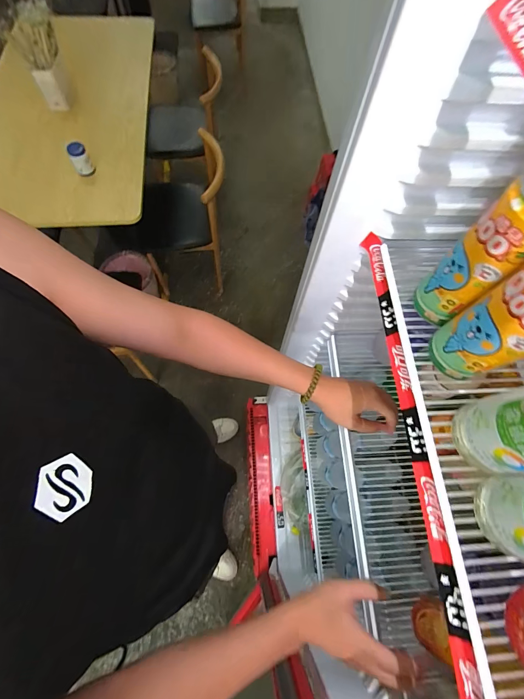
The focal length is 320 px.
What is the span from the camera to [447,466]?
282mm

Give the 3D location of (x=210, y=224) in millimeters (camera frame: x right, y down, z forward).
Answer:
(-228, -554, 1412)

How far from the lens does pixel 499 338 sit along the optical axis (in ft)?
0.79

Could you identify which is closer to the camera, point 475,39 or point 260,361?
point 475,39

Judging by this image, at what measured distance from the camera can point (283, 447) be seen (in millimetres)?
1168

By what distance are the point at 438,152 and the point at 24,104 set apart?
4.811 ft

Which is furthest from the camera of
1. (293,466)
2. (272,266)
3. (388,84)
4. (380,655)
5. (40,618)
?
(272,266)

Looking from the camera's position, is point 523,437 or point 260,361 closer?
point 523,437

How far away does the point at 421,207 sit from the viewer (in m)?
0.32

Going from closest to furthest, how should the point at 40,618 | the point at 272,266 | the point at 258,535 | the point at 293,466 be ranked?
the point at 40,618
the point at 293,466
the point at 258,535
the point at 272,266

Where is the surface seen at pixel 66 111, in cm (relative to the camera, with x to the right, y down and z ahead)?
(-75.1, -91.6, 122.3)

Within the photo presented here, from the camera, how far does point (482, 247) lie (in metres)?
0.24

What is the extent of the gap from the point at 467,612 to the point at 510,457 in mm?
122

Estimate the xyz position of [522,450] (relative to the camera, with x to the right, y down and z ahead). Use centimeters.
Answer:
(17.9, 6.9, 21.9)

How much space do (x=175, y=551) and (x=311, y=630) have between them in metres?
0.20

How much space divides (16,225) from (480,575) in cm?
46.9

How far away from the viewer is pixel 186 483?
47.0cm

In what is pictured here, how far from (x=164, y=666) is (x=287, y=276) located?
1752 mm

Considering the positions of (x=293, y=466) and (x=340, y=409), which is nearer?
(x=340, y=409)

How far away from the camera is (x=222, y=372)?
49.3 cm

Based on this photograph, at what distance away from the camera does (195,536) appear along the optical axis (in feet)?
1.41

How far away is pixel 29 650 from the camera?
0.29 metres

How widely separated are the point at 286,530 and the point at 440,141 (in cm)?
111.2
